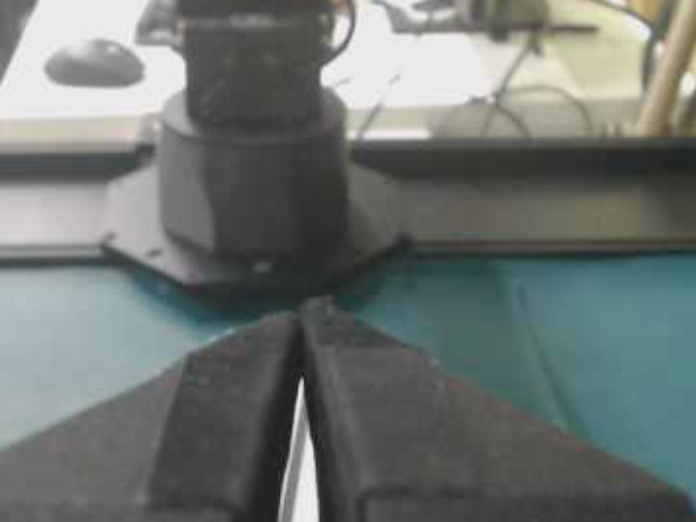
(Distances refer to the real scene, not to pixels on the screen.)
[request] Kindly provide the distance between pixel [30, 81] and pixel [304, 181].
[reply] 0.450 meters
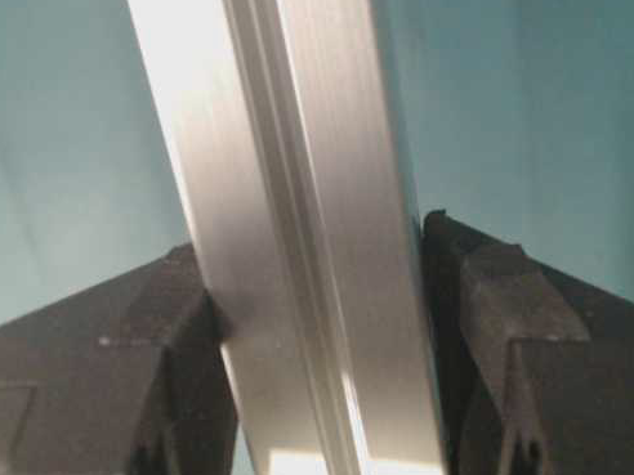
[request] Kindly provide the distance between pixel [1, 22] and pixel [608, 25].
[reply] 0.257 meters
